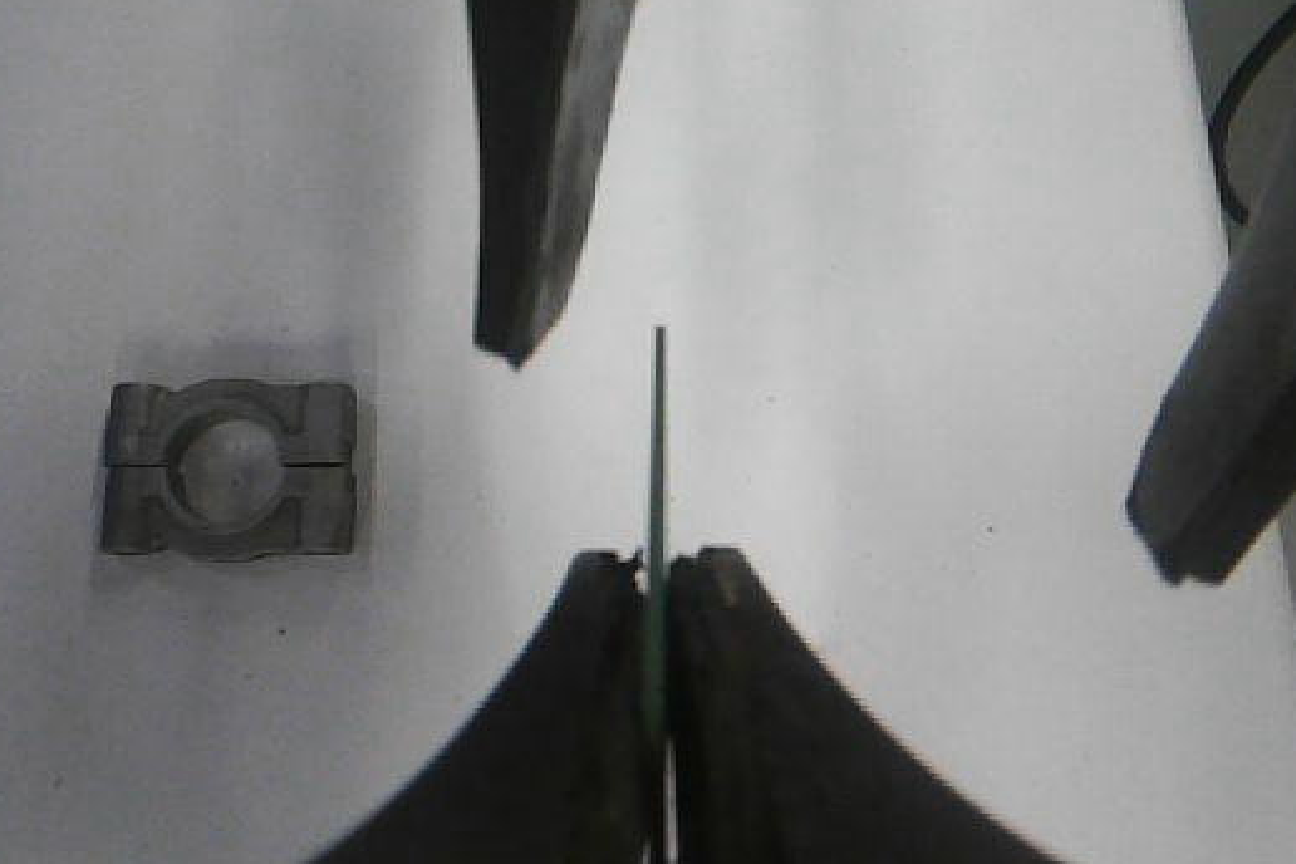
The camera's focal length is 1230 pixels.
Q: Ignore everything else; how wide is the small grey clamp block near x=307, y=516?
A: Somewhere near 2.1 inches.
